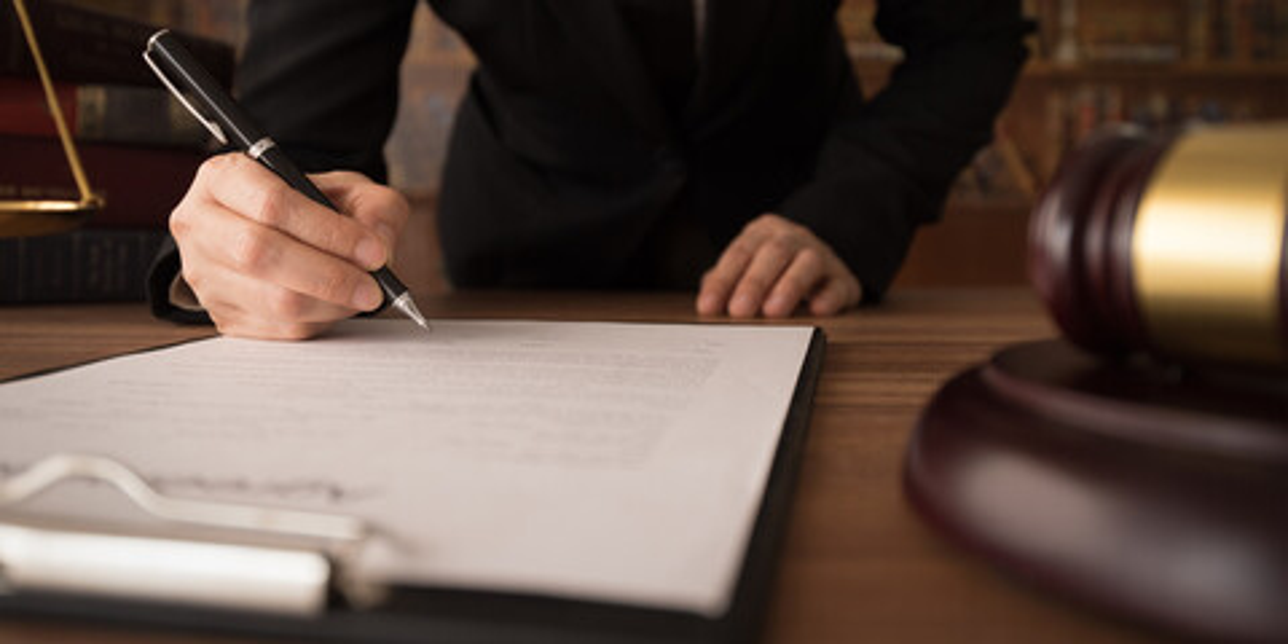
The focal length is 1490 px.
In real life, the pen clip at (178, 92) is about 4.0 cm long.
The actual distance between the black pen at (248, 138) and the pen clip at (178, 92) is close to 3.5 cm.
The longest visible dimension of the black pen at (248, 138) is 13.0 cm.
